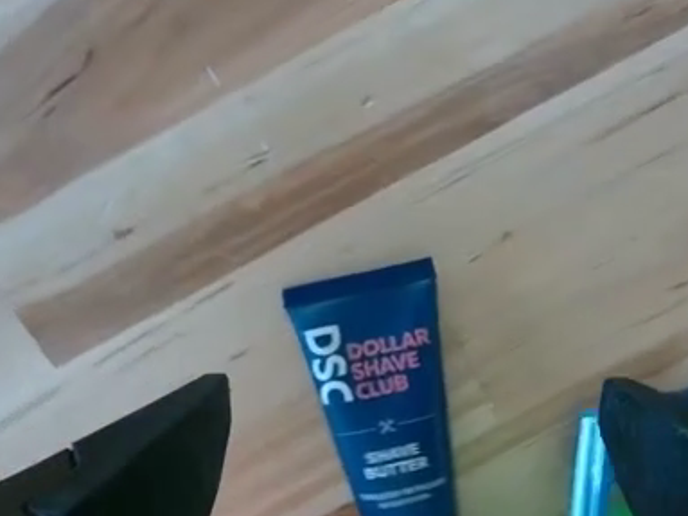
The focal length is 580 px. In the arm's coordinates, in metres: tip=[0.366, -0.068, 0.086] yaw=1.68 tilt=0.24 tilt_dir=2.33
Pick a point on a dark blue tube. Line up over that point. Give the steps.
Dark blue tube: at (383, 425)
Going straight down, the gripper lands at: (353, 327)
Offset right in the image ≈ 0.007 m
Offset up in the image ≈ -0.028 m
Image right, in the arm's axes = (cos(yaw), sin(yaw)) = (cos(1.68), sin(1.68)) = (-0.109, 0.994)
Image up, in the arm's axes = (-sin(yaw), cos(yaw)) = (-0.994, -0.109)
Move = offset right · image right + offset up · image up = 0.007 · (-0.109, 0.994) + (-0.028) · (-0.994, -0.109) = (0.027, 0.010) m
Target = tip + move = (0.366, -0.068) + (0.027, 0.010) = (0.393, -0.058) m
Distance to move = √(0.027² + 0.010²) = 0.029 m
Lined up to begin with (within 0.02 m)? 0.029 ≥ 0.02, so no
